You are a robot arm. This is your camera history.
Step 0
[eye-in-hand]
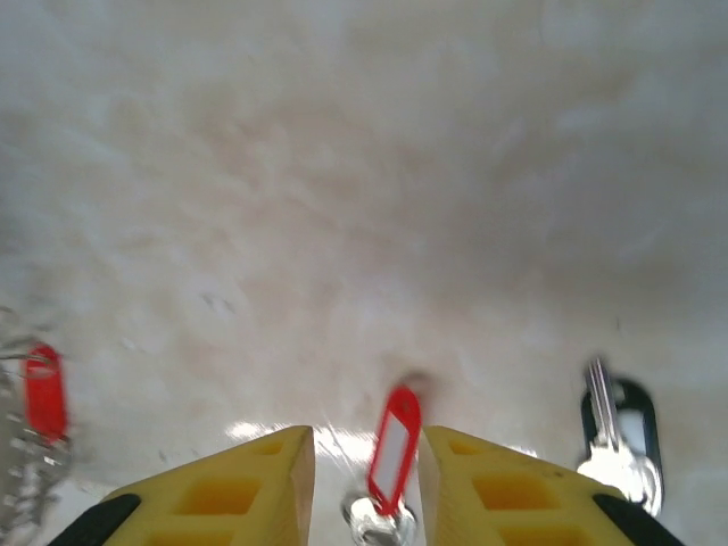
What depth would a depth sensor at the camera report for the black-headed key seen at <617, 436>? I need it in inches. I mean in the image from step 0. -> 5.9 in
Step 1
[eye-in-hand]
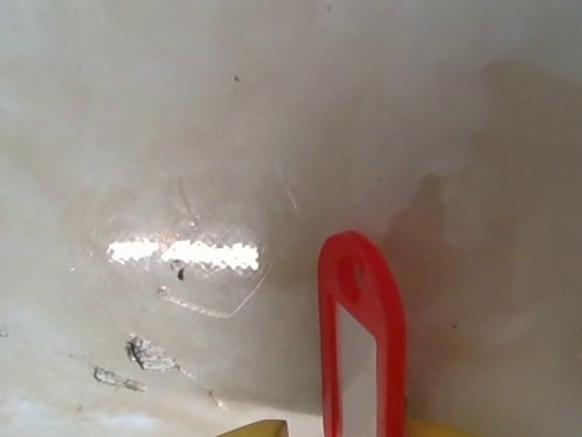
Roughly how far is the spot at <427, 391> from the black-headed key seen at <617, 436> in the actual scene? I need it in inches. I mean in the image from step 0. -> 2.6 in
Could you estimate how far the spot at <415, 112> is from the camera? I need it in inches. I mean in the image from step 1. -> 3.0 in
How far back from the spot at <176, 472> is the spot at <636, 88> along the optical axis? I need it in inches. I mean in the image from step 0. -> 2.7 in
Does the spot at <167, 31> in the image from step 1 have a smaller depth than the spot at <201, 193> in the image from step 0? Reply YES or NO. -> YES
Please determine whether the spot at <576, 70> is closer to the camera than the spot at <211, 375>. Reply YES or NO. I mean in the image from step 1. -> YES
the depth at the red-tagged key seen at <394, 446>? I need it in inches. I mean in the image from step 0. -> 6.6 in
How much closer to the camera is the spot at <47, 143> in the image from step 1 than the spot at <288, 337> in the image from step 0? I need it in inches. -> 3.4 in
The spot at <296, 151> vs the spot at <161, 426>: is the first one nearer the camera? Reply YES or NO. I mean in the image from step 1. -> YES
